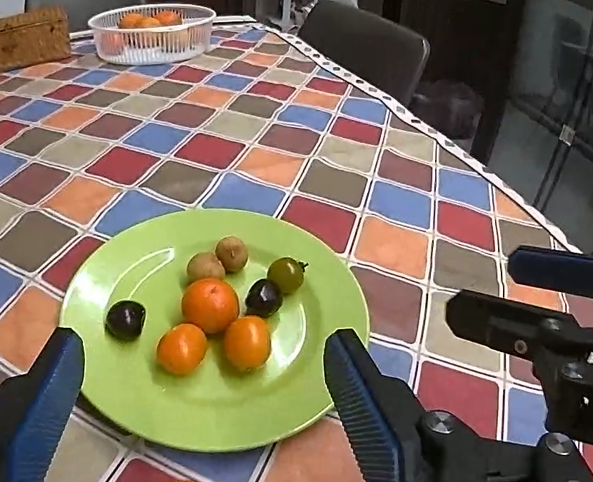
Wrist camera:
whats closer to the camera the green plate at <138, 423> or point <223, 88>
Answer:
the green plate at <138, 423>
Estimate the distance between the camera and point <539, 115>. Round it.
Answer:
128 cm
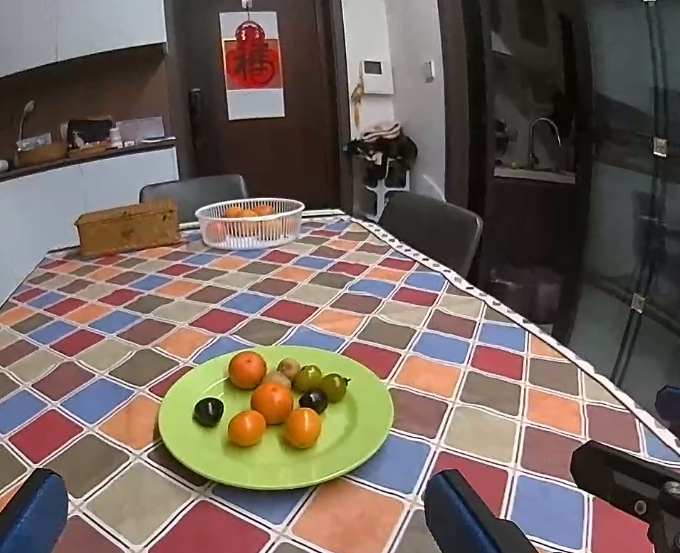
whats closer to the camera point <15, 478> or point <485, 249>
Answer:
point <15, 478>
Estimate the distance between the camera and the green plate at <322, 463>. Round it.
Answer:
33 cm
